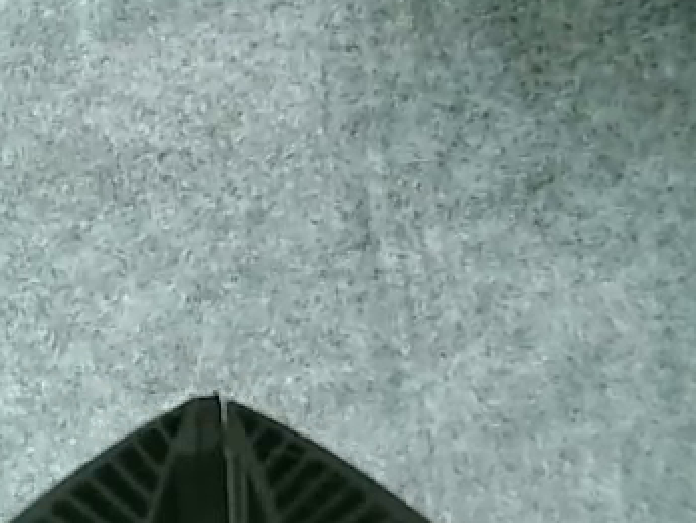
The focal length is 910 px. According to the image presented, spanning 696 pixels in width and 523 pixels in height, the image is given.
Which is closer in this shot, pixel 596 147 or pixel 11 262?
pixel 596 147

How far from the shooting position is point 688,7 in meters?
0.21

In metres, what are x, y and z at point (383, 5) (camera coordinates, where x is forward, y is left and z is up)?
(0.221, -0.008, 0.062)

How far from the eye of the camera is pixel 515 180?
22.4cm

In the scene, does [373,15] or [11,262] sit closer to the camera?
[373,15]

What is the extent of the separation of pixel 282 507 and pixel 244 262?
5.29 inches

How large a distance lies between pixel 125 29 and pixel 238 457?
5.86 inches

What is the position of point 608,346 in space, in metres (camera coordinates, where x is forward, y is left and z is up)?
(0.226, -0.063, -0.021)

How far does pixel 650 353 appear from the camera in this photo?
225mm

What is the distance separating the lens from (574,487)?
231mm

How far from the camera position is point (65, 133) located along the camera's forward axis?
0.24 metres

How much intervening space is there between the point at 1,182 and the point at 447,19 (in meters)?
0.13

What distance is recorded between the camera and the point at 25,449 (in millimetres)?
253

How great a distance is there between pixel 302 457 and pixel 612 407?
0.13 m

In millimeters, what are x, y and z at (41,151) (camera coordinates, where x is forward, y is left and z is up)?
(240, 83, 30)

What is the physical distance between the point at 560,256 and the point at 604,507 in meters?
0.06

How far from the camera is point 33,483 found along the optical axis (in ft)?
0.83

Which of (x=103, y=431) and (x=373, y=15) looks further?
(x=103, y=431)

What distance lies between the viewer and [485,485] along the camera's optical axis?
0.23 m

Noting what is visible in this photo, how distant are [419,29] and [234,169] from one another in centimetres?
5.8

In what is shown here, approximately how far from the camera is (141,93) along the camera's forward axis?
9.17 inches
